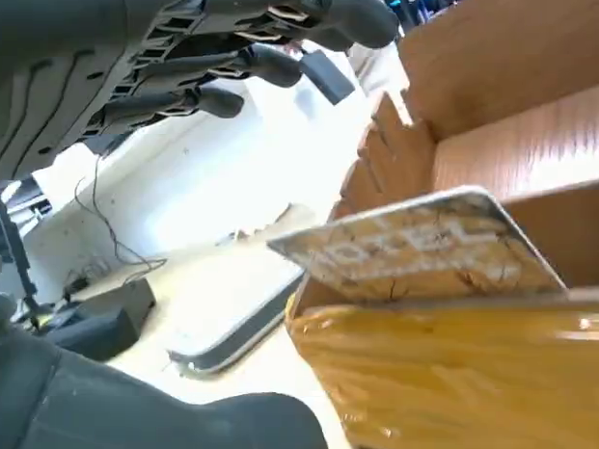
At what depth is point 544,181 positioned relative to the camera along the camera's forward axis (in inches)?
6.43

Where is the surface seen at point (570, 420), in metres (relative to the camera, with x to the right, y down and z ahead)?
(0.061, 0.044, 0.092)

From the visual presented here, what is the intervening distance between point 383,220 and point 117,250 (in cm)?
115.4

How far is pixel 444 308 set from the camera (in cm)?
10.1

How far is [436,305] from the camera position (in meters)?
0.103

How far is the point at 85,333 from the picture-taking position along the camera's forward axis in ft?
1.281

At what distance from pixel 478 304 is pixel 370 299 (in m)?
0.029

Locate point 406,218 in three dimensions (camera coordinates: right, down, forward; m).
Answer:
(0.020, -0.001, 0.078)

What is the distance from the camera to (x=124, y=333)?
40.0cm

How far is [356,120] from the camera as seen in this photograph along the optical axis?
1.920ft

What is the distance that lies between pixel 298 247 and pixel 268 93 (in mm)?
415

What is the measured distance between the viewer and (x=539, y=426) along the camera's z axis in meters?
0.097

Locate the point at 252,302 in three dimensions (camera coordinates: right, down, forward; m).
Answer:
(-0.034, 0.056, 0.300)

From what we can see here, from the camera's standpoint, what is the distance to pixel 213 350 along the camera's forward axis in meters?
0.265

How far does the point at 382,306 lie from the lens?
113 millimetres
